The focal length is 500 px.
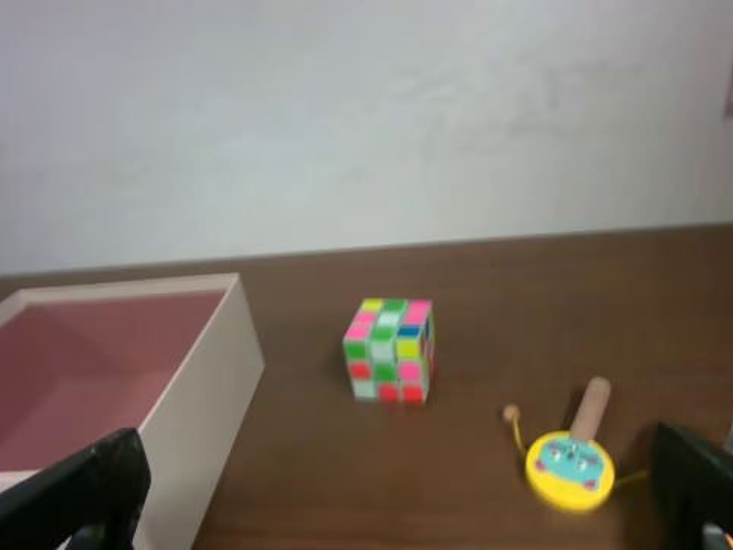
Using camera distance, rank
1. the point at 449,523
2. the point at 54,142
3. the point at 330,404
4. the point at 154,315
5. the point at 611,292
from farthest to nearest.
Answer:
the point at 54,142 → the point at 611,292 → the point at 154,315 → the point at 330,404 → the point at 449,523

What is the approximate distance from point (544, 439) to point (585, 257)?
30.1 cm

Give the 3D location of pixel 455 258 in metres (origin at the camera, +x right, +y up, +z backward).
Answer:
(0.106, 0.019, -0.583)

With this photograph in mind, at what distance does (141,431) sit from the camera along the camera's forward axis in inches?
9.71

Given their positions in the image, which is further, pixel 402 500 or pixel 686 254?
pixel 686 254

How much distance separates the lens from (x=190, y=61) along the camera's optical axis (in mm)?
559

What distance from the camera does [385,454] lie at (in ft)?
1.090

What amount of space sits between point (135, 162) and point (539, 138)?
1.598 feet

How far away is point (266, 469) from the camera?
1.095ft

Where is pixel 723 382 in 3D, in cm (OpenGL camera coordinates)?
(26.1, -7.9, -35.0)

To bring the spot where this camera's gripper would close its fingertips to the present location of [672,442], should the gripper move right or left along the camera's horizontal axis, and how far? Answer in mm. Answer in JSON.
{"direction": "right", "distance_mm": 51}

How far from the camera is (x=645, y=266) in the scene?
0.514 meters

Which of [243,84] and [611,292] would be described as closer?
[611,292]

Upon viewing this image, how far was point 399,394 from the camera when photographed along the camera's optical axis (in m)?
0.374

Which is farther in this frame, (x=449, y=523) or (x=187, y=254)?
(x=187, y=254)

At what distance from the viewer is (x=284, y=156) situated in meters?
0.598

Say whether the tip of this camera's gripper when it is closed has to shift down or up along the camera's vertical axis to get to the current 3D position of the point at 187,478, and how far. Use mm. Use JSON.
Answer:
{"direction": "down", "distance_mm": 82}

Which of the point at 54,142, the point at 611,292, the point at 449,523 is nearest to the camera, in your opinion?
the point at 449,523

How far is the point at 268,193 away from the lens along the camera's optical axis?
0.620 metres

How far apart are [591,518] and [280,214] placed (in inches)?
18.93

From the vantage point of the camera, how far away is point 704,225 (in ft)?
1.927

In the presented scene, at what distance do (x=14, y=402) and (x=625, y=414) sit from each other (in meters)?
0.462

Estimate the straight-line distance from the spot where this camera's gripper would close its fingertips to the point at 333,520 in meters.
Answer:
0.228

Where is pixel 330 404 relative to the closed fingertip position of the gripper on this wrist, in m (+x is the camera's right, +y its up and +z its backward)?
(-0.031, -0.065, -0.290)

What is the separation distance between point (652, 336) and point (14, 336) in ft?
1.716

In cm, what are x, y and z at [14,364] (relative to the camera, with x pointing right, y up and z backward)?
(-28.0, -7.1, -40.3)

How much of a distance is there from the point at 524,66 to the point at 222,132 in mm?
352
